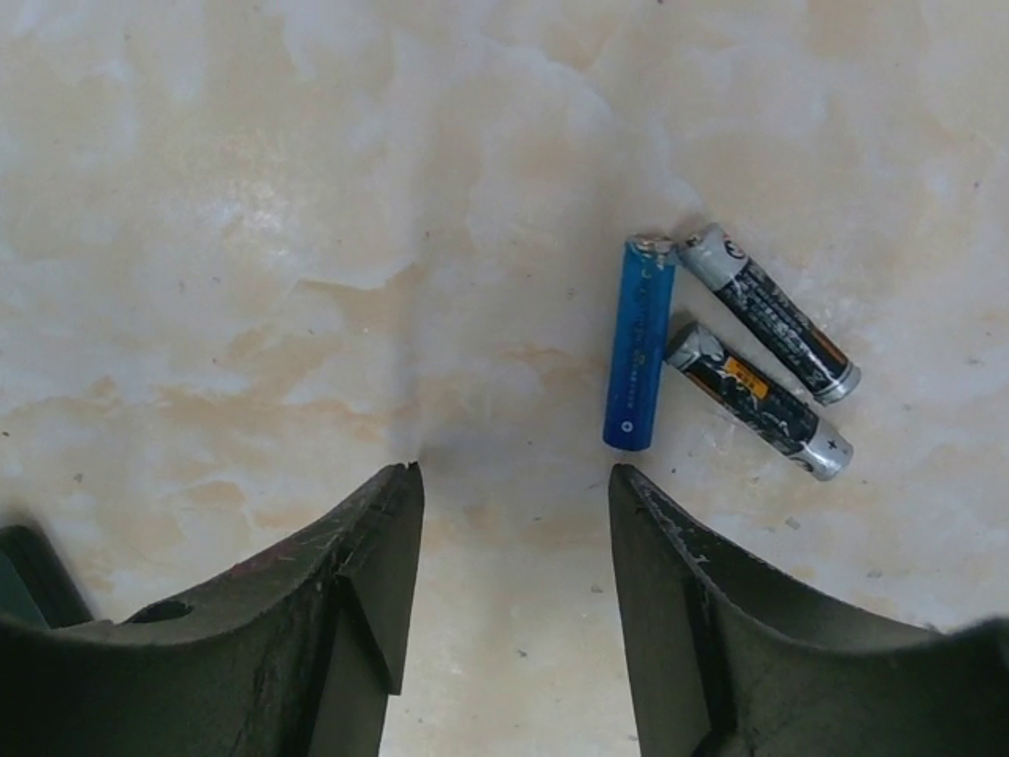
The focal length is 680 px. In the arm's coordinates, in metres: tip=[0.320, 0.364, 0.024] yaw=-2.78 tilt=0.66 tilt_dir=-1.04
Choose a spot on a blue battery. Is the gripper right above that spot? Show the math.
Blue battery: pixel (651, 251)
Spot straight below the gripper: (513, 470)
Offset right in the image ≈ 0.028 m
Offset up in the image ≈ 0.049 m
Image right, in the arm's axes = (cos(yaw), sin(yaw)) = (cos(-2.78), sin(-2.78)) = (-0.935, -0.354)
Image up, in the arm's axes = (-sin(yaw), cos(yaw)) = (0.354, -0.935)
Move = offset right × image right + offset up × image up = 0.028 × (-0.935, -0.354) + 0.049 × (0.354, -0.935) = (-0.009, -0.056) m
Goal = tip + move = (0.320, 0.364) + (-0.009, -0.056) = (0.311, 0.308) m
Distance to move = √((-0.009)² + (-0.056)²) = 0.057 m
Lined up (within 0.02 m)? 0.057 ≥ 0.02, so no
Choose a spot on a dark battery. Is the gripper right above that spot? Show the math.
Dark battery: pixel (716, 259)
Spot straight below the gripper: (513, 470)
Offset right in the image ≈ 0.040 m
Offset up in the image ≈ 0.048 m
Image right, in the arm's axes = (cos(yaw), sin(yaw)) = (cos(-2.78), sin(-2.78)) = (-0.935, -0.354)
Image up, in the arm's axes = (-sin(yaw), cos(yaw)) = (0.354, -0.935)
Move = offset right × image right + offset up × image up = 0.040 × (-0.935, -0.354) + 0.048 × (0.354, -0.935) = (-0.020, -0.059) m
Goal = tip + move = (0.320, 0.364) + (-0.020, -0.059) = (0.300, 0.305) m
Distance to move = √((-0.020)² + (-0.059)²) = 0.062 m
Lined up (within 0.02 m)? 0.062 ≥ 0.02, so no
